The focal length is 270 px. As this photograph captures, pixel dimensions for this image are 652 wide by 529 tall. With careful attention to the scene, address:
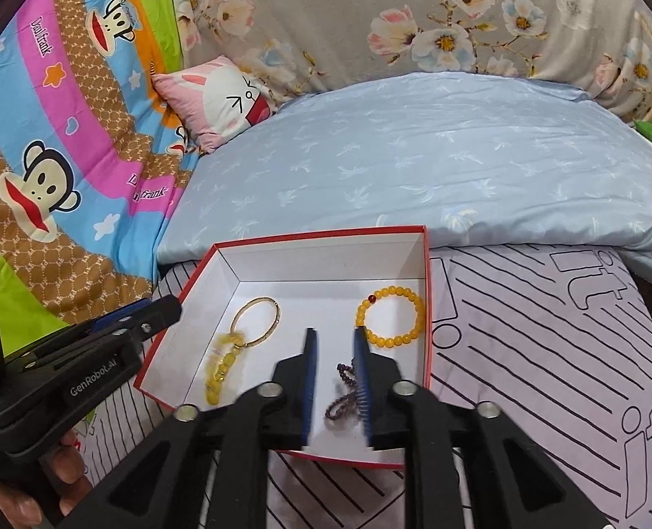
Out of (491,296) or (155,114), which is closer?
(491,296)

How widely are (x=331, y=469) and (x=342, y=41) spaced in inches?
41.65

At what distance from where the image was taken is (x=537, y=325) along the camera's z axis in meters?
0.181

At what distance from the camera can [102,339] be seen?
0.257 feet

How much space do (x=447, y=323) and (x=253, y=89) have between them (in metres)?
0.982

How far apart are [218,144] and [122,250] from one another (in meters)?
0.489

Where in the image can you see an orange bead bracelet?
[392, 316]

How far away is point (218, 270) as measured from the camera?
300mm

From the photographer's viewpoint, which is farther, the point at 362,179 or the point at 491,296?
the point at 362,179

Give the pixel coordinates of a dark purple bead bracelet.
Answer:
(347, 397)

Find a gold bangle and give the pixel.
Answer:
[258, 322]

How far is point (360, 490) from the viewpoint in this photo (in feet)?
0.461

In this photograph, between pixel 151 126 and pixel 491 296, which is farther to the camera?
pixel 151 126

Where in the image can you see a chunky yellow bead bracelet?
[223,367]

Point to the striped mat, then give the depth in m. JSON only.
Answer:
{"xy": [553, 347], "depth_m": 0.161}

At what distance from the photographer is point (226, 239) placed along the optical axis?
0.348 m

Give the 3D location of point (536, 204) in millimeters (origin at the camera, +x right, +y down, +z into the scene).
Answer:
(237, -70, 239)

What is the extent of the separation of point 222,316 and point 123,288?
0.260 m

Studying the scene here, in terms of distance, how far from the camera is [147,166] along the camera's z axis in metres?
0.546

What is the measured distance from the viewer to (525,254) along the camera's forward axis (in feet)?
0.773

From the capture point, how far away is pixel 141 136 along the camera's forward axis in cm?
55.2

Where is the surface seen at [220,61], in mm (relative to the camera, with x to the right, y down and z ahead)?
(-398, -761, 763)
